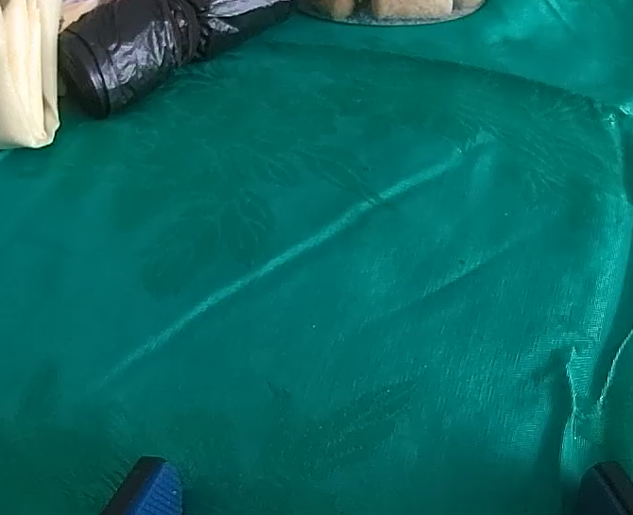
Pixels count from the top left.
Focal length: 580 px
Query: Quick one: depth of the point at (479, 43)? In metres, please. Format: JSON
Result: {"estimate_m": 0.230}
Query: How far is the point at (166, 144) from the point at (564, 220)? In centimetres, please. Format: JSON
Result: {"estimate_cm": 13.1}
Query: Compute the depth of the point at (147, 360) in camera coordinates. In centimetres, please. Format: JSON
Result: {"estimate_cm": 13.5}
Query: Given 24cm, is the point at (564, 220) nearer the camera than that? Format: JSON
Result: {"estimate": true}
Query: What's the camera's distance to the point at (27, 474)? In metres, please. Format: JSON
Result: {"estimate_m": 0.116}
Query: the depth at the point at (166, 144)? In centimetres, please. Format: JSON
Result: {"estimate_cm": 19.5}
